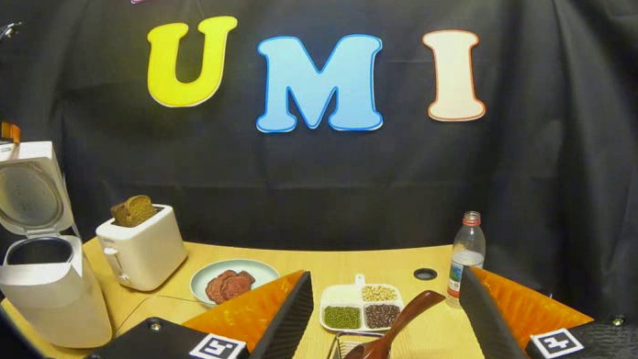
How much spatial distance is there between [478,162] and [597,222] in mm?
408

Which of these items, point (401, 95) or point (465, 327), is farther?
point (401, 95)

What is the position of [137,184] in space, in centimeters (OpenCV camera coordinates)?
(-62.8, 3.6, 86.9)

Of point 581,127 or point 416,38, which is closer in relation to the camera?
point 581,127

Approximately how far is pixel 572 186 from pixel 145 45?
141.3 cm

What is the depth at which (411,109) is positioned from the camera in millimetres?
767

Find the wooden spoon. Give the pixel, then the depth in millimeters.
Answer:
(380, 351), 300 millimeters

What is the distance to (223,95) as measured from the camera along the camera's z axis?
80.4 centimetres

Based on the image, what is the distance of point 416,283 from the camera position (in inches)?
23.37

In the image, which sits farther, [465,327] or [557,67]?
[557,67]

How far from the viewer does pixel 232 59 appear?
78.3 cm

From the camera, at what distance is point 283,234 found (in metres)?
0.86

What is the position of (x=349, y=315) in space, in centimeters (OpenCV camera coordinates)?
(4.2, 28.8, 49.5)

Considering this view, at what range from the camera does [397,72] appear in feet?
2.48

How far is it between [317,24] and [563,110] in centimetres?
79.7

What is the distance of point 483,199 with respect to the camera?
785mm

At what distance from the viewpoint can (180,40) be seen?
77.6 cm

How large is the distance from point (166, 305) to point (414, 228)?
0.70 m
